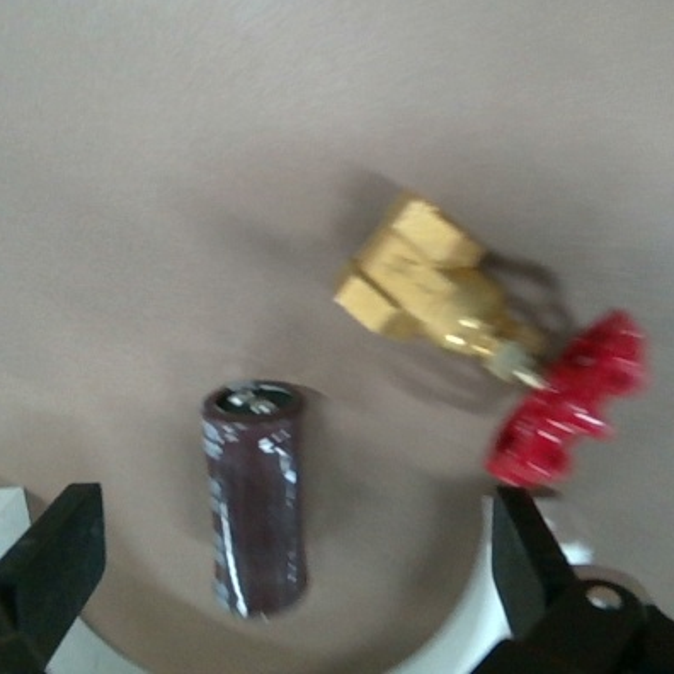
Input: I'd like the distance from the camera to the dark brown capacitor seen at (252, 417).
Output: 18.1 centimetres
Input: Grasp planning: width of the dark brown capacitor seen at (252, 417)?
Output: 2.5 centimetres
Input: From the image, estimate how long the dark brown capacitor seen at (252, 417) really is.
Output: 6.7 centimetres
